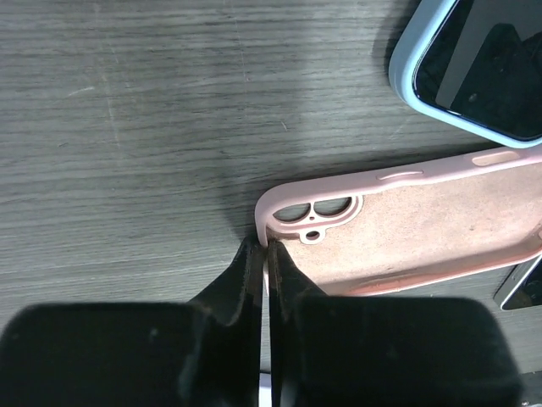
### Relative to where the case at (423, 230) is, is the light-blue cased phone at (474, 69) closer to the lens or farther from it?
closer

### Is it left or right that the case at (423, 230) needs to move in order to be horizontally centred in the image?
left

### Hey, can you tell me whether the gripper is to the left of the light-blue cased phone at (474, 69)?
yes

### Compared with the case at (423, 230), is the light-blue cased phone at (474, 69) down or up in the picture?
up

